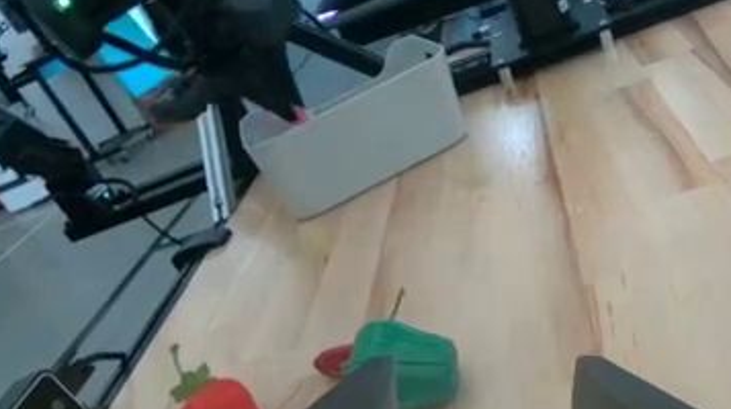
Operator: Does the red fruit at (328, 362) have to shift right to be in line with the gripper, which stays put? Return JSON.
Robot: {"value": true}
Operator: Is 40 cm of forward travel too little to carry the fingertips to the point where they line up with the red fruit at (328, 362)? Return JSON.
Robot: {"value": false}
